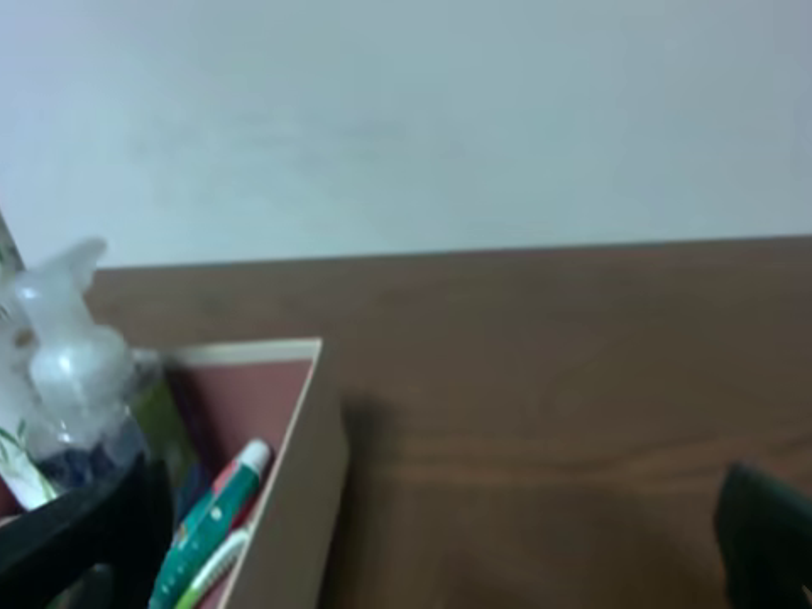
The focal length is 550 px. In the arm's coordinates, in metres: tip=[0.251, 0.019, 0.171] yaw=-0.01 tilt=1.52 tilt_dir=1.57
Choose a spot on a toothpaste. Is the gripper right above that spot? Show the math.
Toothpaste: at (212, 518)
Spot straight below the gripper: below the image
Gap right in the image ≈ -0.151 m
Gap up in the image ≈ 0.142 m
Image right, in the arm's axes = (cos(yaw), sin(yaw)) = (cos(-0.01), sin(-0.01)) = (1.000, -0.010)
Image up, in the arm's axes = (-sin(yaw), cos(yaw)) = (0.010, 1.000)
Move = gap right × image right + gap up × image up = -0.151 × (1.000, -0.010) + 0.142 × (0.010, 1.000) = (-0.150, 0.144) m
Target = tip + move = (0.251, 0.019) + (-0.150, 0.144) = (0.101, 0.163) m
Distance to move = √((-0.150)² + 0.144²) = 0.208 m
Lined up (within 0.02 m)? 0.208 ≥ 0.02, so no
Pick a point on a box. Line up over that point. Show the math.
Box: at (300, 457)
Spot straight below the gripper: below the image
Gap right in the image ≈ -0.086 m
Gap up in the image ≈ 0.133 m
Image right, in the arm's axes = (cos(yaw), sin(yaw)) = (cos(-0.01), sin(-0.01)) = (1.000, -0.010)
Image up, in the arm's axes = (-sin(yaw), cos(yaw)) = (0.010, 1.000)
Move = gap right × image right + gap up × image up = -0.086 × (1.000, -0.010) + 0.133 × (0.010, 1.000) = (-0.085, 0.134) m
Target = tip + move = (0.251, 0.019) + (-0.085, 0.134) = (0.166, 0.153) m
Distance to move = √((-0.085)² + 0.134²) = 0.159 m
Lined up before moving (within 0.02 m)? 0.159 ≥ 0.02, so no
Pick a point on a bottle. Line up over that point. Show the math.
Bottle: at (73, 366)
Spot straight below the gripper: below the image
Gap right in the image ≈ -0.177 m
Gap up in the image ≈ 0.137 m
Image right, in the arm's axes = (cos(yaw), sin(yaw)) = (cos(-0.01), sin(-0.01)) = (1.000, -0.010)
Image up, in the arm's axes = (-sin(yaw), cos(yaw)) = (0.010, 1.000)
Move = gap right × image right + gap up × image up = -0.177 × (1.000, -0.010) + 0.137 × (0.010, 1.000) = (-0.176, 0.139) m
Target = tip + move = (0.251, 0.019) + (-0.176, 0.139) = (0.075, 0.158) m
Distance to move = √((-0.176)² + 0.139²) = 0.224 m
Lined up before moving (within 0.02 m)? 0.224 ≥ 0.02, so no
